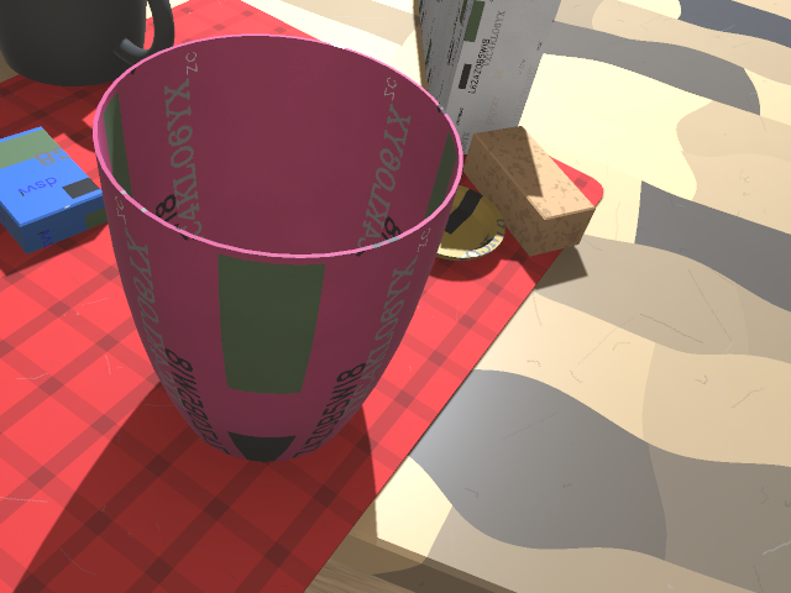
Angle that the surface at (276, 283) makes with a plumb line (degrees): 0
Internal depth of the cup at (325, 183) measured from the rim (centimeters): 11.8
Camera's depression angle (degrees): 47
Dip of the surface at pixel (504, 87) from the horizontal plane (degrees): 90
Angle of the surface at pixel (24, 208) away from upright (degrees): 90
